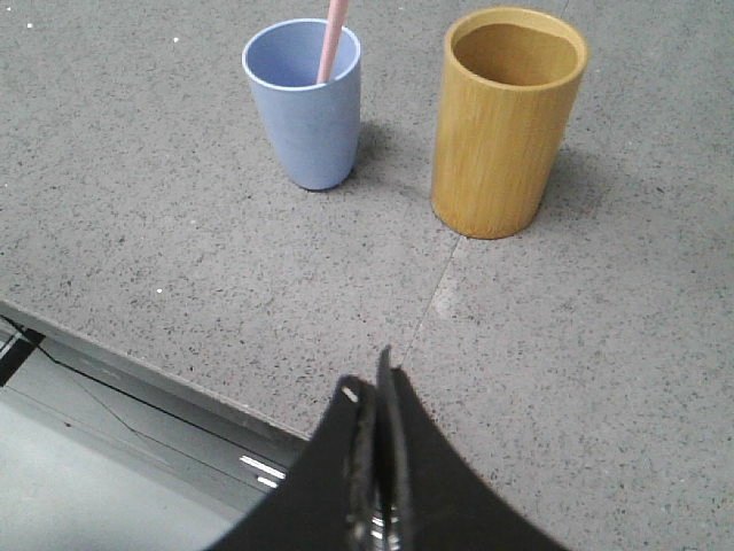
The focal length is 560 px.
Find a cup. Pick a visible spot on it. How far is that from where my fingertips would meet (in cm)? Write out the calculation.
Where the fingertips would meet: at (377, 417), depth ≈ 11.7 cm
Cup: at (310, 117), depth ≈ 36.9 cm
Ahead = object depth − fingertip depth = 36.9 − 11.7 = 25.2 cm
Right of the fingertips ≈ -3.8 cm
Down from the fingertips ≈ -12.6 cm
Total distance = √(ahead² + right² + down²) = √(25.2² + (-3.8)² + (-12.6)²) = 28.4 cm
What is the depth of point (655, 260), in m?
0.39
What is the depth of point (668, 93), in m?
0.49
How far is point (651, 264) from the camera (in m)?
0.39
